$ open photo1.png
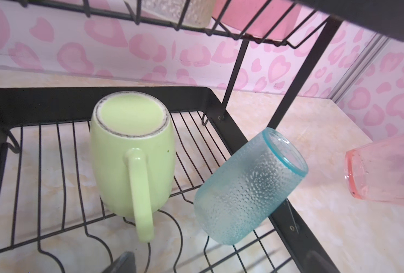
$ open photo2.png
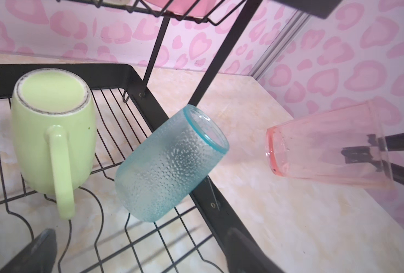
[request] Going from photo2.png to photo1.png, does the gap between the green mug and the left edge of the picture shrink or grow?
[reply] grow
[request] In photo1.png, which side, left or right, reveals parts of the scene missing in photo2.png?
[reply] left
